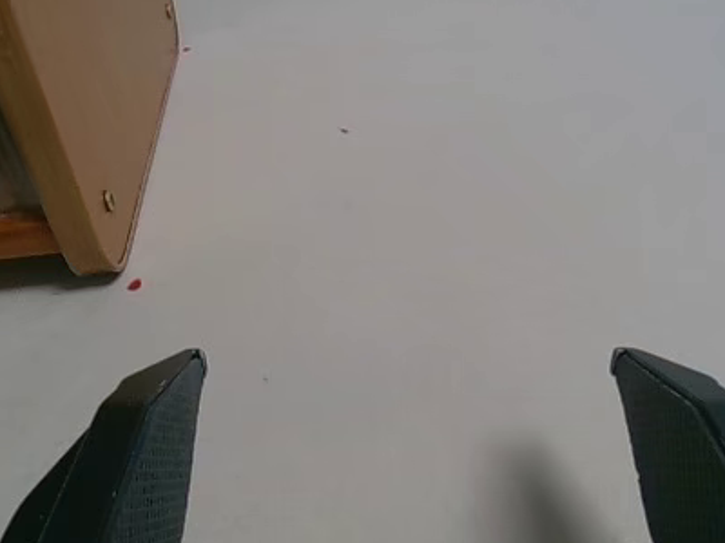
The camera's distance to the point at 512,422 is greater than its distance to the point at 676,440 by 0.060 m.
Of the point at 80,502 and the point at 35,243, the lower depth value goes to the point at 80,502.
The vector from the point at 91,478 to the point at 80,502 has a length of 0.003 m.
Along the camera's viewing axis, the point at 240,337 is 0.169 m out.
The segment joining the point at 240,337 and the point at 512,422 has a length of 0.066 m.
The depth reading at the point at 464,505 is 0.131 m.
